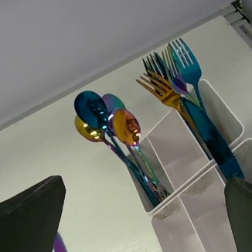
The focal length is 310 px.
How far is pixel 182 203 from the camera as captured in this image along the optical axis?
1.102 ft

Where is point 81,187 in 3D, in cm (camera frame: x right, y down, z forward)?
(-7.5, 10.4, 51.7)

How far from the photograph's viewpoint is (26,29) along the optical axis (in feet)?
1.87

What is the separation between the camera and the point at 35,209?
11.3 centimetres

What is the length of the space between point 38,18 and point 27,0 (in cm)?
3.7

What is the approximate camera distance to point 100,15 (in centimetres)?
58.3

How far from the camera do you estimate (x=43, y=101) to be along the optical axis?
69.1cm

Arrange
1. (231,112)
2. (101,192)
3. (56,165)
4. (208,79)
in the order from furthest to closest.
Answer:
(56,165)
(208,79)
(101,192)
(231,112)

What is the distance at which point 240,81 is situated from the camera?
0.50m

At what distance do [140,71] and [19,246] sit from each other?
1.758 ft

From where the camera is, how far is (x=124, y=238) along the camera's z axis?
0.44 metres

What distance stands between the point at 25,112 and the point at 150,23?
0.34m

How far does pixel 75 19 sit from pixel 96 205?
1.117ft

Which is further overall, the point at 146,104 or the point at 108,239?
the point at 146,104

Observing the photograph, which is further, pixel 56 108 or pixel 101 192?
pixel 56 108

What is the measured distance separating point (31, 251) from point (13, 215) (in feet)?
0.07

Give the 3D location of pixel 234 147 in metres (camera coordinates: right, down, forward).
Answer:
(0.114, 0.022, 0.314)

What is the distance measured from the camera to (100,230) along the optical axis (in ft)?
1.51

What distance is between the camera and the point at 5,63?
0.61m

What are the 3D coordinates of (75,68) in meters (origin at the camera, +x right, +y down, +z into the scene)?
(-0.107, -0.120, 0.660)

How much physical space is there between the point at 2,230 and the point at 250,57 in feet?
1.72

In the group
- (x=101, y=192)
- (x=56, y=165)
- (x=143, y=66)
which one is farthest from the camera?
(x=143, y=66)
